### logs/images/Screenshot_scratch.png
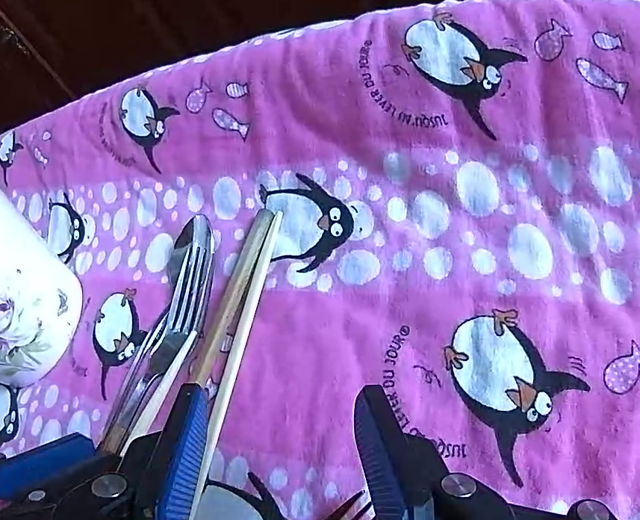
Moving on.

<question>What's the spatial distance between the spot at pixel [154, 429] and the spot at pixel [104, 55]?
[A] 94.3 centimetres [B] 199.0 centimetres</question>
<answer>A</answer>
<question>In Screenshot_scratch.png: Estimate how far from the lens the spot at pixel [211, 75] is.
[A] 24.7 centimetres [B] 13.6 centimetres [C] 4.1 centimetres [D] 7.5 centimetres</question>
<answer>A</answer>
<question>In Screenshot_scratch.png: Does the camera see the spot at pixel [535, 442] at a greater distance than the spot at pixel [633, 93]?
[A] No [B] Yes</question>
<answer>A</answer>
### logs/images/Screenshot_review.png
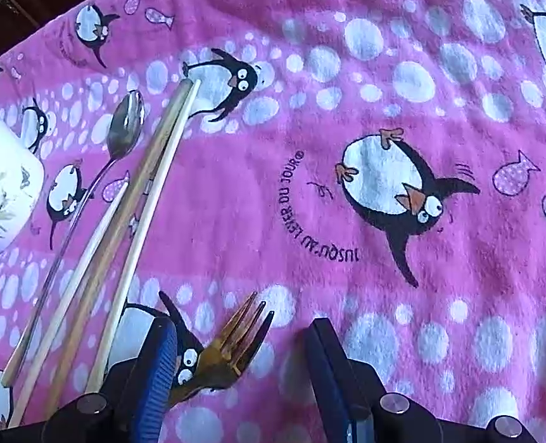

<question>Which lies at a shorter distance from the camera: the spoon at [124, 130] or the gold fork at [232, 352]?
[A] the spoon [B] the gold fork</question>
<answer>B</answer>
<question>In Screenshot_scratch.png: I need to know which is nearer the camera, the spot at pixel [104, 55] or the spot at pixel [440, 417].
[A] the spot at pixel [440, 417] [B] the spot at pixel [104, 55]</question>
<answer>A</answer>
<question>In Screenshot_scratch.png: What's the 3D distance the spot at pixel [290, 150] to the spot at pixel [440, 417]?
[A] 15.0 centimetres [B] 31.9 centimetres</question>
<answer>A</answer>
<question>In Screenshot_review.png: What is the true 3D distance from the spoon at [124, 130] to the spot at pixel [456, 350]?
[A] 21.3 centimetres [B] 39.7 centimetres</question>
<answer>A</answer>
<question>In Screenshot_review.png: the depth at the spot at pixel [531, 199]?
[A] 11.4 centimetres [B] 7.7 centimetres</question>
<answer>A</answer>
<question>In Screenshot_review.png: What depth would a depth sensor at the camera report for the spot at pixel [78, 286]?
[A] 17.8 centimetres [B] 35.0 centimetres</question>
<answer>A</answer>
